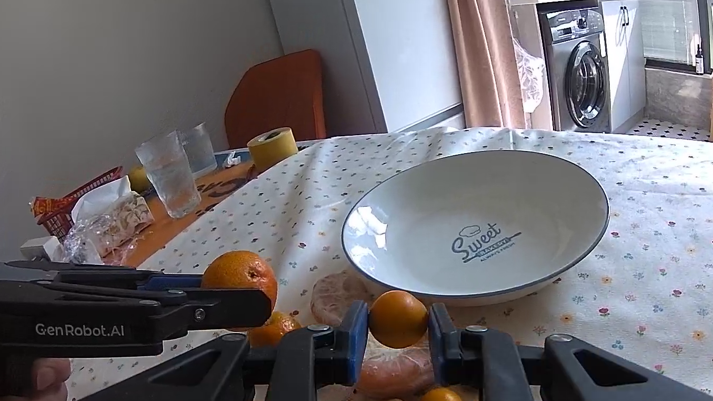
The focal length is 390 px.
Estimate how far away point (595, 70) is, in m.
1.720
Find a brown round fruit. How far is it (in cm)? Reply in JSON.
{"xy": [396, 314], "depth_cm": 13.1}
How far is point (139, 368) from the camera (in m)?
0.258
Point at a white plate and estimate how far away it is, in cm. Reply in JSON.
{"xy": [475, 228], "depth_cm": 32.6}
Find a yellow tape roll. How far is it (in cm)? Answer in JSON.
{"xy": [271, 148], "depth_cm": 60.3}
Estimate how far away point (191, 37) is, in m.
1.141
